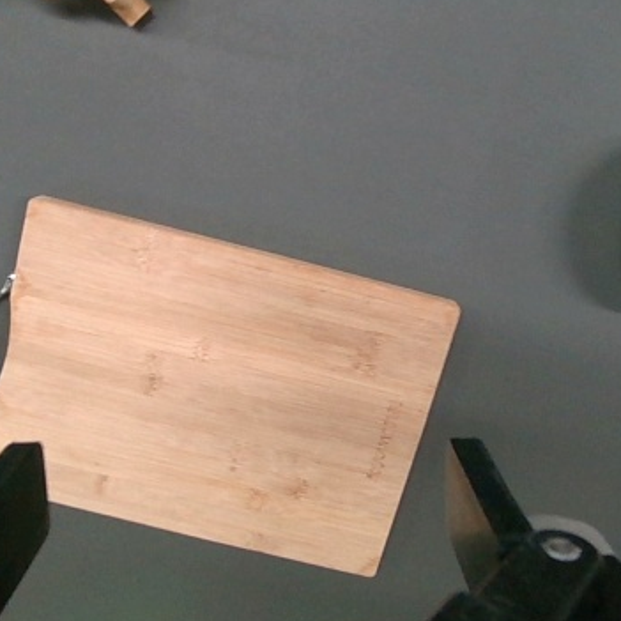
How far forward must the end effector still travel before its fingertips draw even with the board near (213, 390)? Round it. Tell me briefly.
Answer: 36 cm more.
How much do the fingers need to go left or right to get in line with the board near (213, 390)? Round it. Tell me briefly.
Answer: 5 cm to the left.
